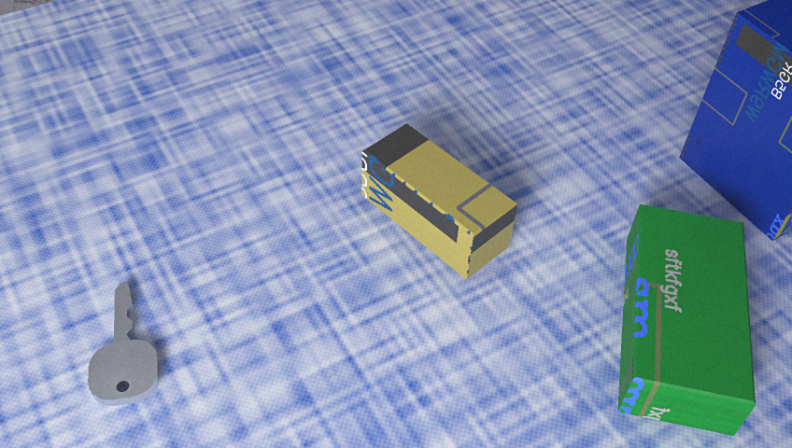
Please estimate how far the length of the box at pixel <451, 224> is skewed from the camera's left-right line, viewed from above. 46 deg.
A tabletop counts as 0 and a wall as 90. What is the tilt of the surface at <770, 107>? 90 deg.
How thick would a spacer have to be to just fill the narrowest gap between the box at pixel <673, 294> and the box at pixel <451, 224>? 4.2 cm.
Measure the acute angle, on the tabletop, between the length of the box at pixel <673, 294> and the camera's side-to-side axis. 78 deg.
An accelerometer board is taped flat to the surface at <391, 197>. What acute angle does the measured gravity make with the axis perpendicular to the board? 90 deg.
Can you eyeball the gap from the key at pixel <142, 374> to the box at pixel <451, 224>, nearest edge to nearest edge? 9.2 cm.
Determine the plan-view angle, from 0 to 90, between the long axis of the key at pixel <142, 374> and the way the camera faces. 14 deg.
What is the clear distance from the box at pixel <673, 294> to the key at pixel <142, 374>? 14.6 cm.
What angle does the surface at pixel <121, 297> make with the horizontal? 0 deg.
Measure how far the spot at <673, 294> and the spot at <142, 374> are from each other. 17.2 cm.
